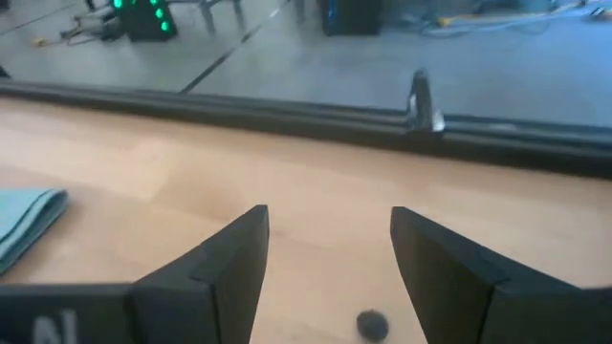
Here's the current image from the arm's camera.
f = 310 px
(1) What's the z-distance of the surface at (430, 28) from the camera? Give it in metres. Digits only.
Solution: 2.38
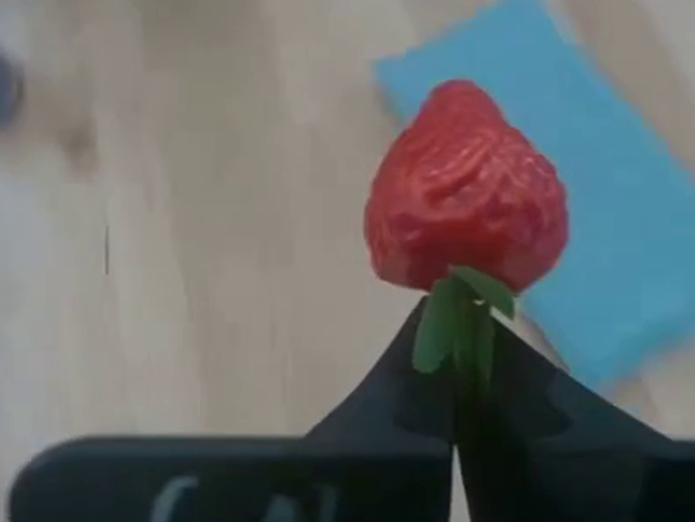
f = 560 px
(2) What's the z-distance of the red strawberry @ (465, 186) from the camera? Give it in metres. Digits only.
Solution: 0.08
